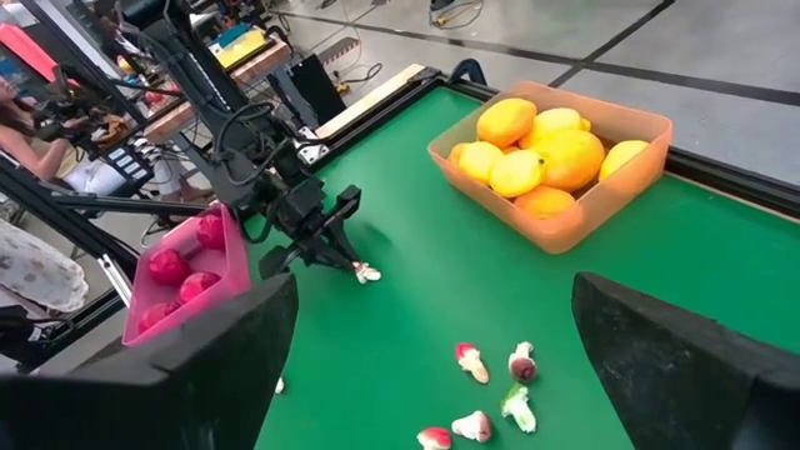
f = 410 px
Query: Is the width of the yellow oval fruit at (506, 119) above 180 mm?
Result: No
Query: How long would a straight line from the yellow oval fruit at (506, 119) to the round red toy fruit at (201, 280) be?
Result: Around 506 mm
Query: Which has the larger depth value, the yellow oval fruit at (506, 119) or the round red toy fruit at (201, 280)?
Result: The round red toy fruit
